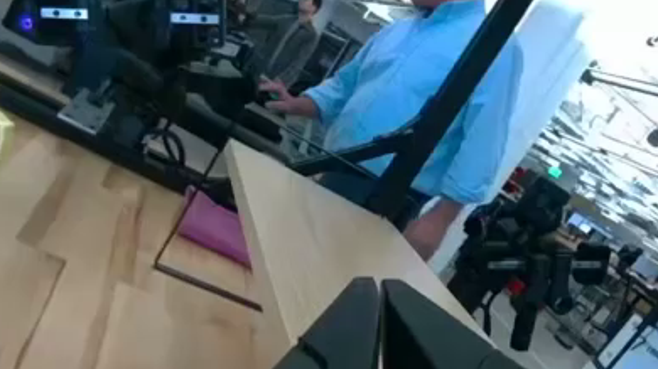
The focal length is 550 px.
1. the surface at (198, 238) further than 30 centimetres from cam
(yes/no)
yes
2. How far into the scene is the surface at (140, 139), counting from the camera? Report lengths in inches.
It's roughly 28.3 inches from the lens.
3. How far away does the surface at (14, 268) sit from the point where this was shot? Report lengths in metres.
Close to 0.400 metres.
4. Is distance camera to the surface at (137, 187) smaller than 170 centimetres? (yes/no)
yes
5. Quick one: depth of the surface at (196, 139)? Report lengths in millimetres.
Roughly 902 millimetres from the viewpoint.
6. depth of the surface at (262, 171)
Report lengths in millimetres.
The camera is 448 millimetres from the surface at (262, 171).
